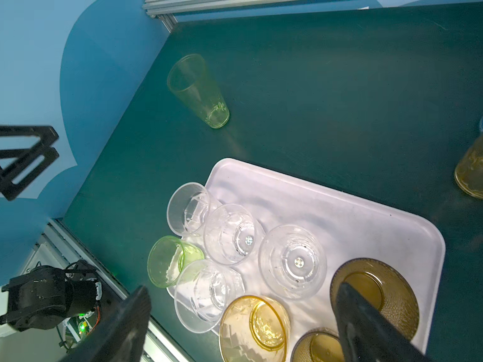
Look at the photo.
lateral delta fingertips to the tray at 359,228
Answer in mm.
right: 187

Looking down the gripper's axis, how far ahead of the tips is the tray at 359,228 (mm)? Just the number.
198

